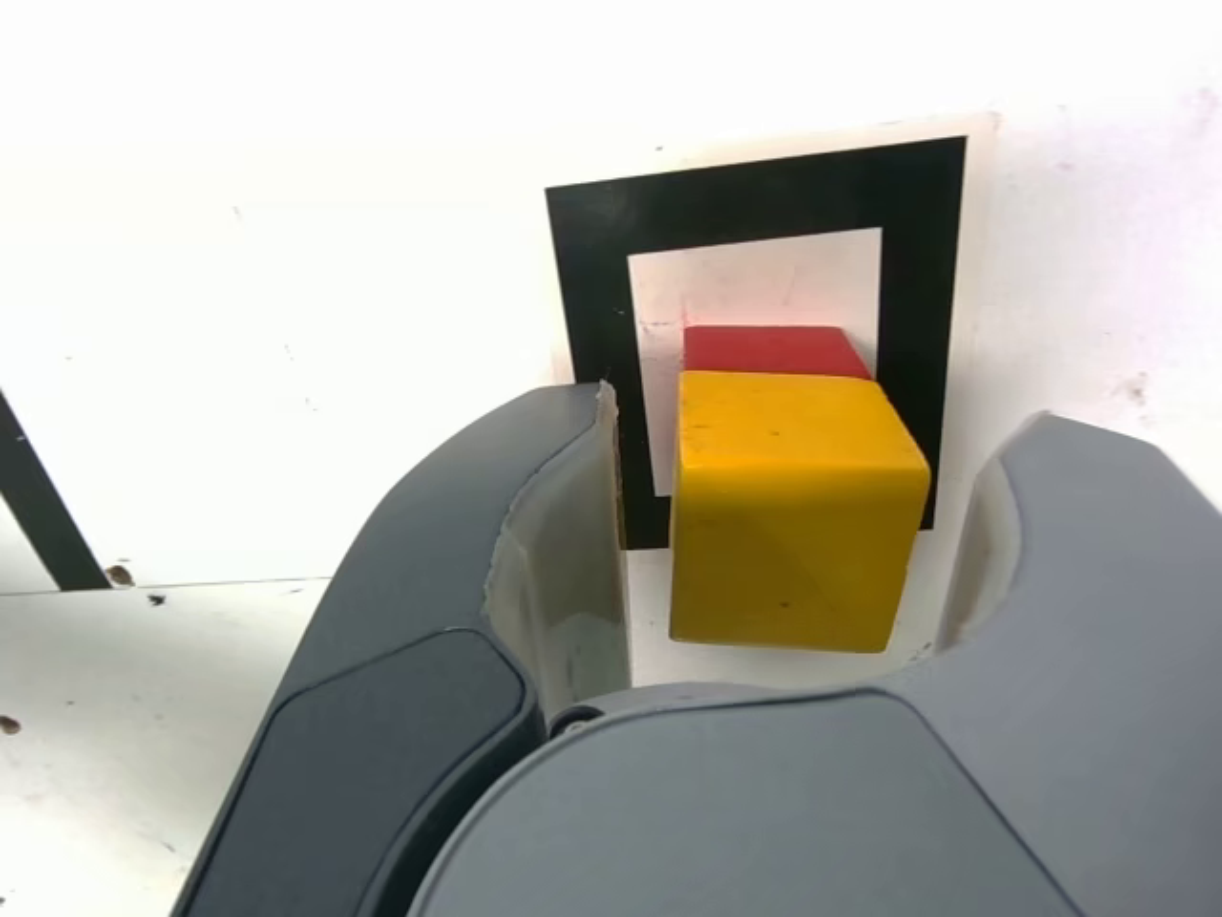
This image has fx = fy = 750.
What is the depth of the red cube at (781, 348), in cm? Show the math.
Physical span ≈ 4.0 cm
Edges: (685, 344), (860, 353)
Span in the image = √((860 - 685)² + (353 - 344)²) = 175 px
Depth = focal length · physical span / span in the image = 750 · 4.0 / 175 = 17.1 cm
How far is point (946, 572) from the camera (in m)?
0.22
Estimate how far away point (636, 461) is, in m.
0.21
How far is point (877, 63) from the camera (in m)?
0.16
